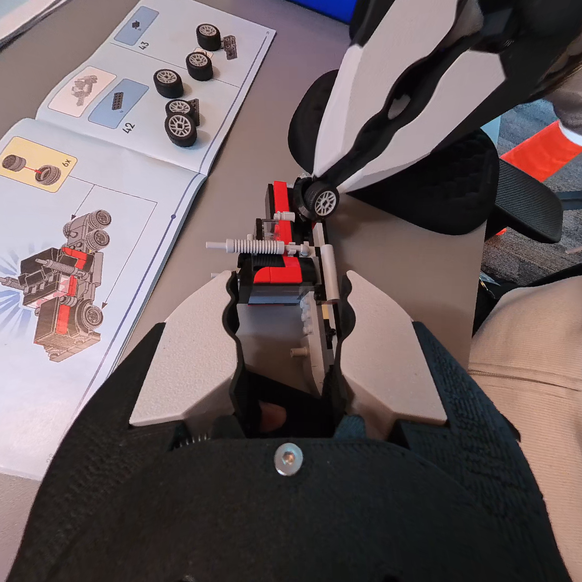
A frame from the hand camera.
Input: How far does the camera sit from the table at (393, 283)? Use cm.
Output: 18.2 cm
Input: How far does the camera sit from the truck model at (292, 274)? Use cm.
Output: 12.2 cm
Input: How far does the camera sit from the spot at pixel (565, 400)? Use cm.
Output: 16.3 cm
